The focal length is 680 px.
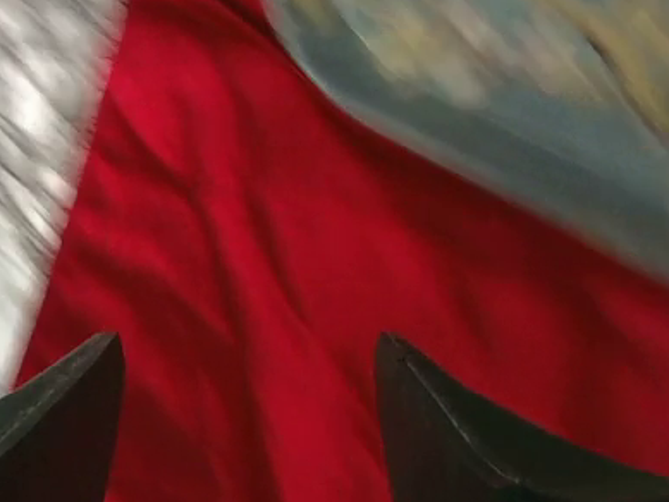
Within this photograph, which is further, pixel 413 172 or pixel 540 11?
pixel 413 172

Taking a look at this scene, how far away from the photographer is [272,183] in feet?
0.67

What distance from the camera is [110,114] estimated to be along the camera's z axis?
0.763 ft

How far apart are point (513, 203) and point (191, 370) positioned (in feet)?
0.45

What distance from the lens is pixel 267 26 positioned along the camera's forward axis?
7.46 inches

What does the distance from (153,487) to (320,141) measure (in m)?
0.17

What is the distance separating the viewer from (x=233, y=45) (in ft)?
0.65

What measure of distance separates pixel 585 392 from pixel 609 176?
5.6 centimetres

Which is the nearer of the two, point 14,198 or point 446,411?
point 446,411

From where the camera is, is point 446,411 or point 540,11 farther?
point 540,11

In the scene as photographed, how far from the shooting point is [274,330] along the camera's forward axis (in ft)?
0.73

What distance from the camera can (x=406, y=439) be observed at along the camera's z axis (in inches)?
4.50

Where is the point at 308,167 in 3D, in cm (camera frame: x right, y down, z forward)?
(-0.8, -2.4, 19.7)

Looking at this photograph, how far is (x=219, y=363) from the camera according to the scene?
23.9cm

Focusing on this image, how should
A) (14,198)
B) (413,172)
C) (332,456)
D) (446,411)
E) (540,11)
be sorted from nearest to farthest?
(446,411)
(540,11)
(413,172)
(332,456)
(14,198)

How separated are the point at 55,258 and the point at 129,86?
88 mm

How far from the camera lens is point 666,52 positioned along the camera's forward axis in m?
0.14

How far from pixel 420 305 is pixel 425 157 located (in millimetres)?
43

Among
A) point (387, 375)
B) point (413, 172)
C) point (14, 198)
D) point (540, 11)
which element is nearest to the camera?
point (387, 375)

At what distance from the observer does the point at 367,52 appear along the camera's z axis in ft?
0.58

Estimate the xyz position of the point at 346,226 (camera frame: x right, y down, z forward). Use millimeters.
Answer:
(3, -7, 196)

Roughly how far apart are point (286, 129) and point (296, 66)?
1.8 centimetres

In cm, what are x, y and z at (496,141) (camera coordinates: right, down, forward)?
(3.8, -2.6, 16.3)
